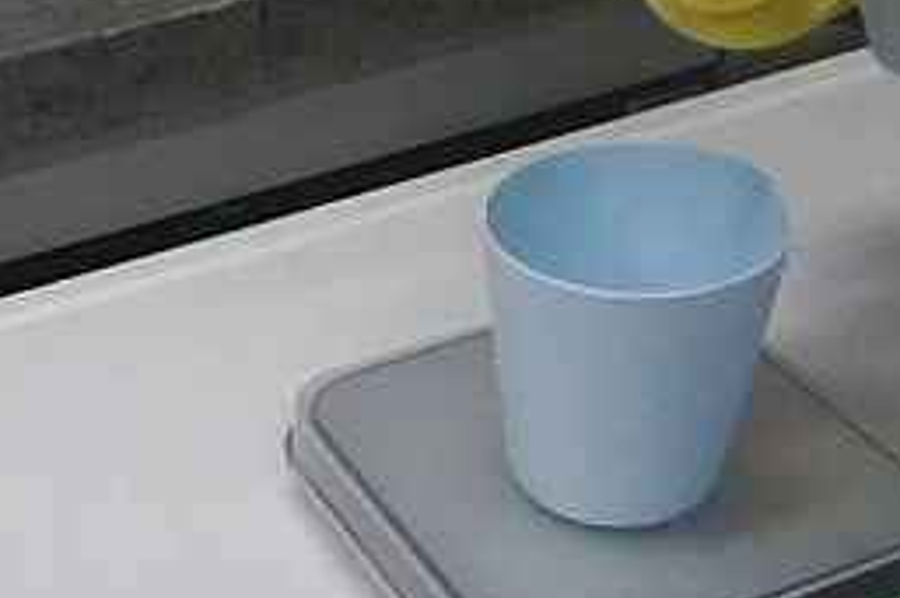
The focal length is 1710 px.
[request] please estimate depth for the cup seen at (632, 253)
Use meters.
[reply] 0.464 meters or so.
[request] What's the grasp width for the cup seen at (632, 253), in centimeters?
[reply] 6.4 centimeters or so.
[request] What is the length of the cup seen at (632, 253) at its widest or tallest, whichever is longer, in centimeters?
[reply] Best guess, 9.9 centimeters.
